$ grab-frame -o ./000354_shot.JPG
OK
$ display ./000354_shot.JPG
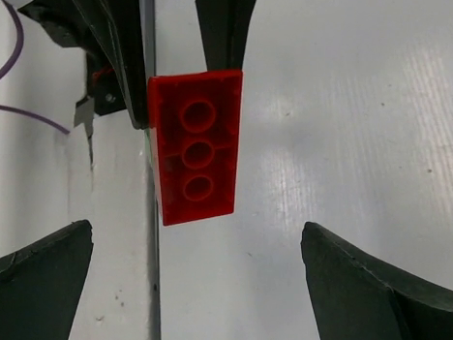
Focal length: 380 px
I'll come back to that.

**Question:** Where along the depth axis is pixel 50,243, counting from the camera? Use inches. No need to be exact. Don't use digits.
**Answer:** four inches

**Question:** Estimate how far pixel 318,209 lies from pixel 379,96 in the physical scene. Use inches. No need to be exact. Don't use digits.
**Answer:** five inches

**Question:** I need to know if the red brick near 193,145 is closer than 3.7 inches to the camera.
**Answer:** nope

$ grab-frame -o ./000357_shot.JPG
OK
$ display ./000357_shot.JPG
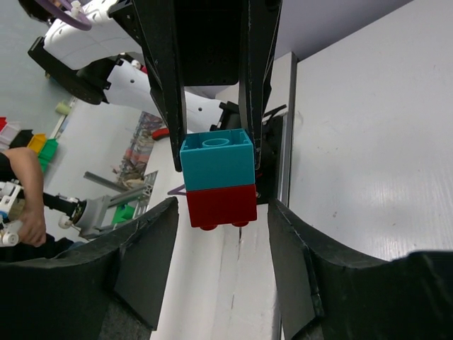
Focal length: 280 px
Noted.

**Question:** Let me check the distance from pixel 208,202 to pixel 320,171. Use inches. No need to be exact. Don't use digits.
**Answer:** fifteen inches

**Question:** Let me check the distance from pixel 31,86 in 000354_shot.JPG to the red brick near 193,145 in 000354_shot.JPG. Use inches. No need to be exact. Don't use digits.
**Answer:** twenty-three inches

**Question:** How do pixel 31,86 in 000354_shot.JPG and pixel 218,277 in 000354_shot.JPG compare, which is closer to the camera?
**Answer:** pixel 218,277 in 000354_shot.JPG

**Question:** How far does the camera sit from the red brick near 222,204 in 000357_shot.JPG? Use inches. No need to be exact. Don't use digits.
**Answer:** five inches

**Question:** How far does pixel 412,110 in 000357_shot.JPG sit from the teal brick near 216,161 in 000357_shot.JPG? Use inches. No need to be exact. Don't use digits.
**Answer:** sixteen inches

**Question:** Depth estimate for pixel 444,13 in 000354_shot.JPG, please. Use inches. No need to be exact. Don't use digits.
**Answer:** fourteen inches

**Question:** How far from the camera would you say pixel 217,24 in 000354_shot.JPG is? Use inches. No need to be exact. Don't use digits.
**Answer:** six inches

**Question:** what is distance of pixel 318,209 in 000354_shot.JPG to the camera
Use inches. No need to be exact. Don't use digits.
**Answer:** fourteen inches

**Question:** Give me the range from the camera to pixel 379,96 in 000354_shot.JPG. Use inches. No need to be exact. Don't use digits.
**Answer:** fourteen inches

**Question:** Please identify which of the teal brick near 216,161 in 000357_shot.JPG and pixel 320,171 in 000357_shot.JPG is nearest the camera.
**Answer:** the teal brick near 216,161 in 000357_shot.JPG

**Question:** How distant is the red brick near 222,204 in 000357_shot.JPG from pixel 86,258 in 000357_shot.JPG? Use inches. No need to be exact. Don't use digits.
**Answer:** three inches

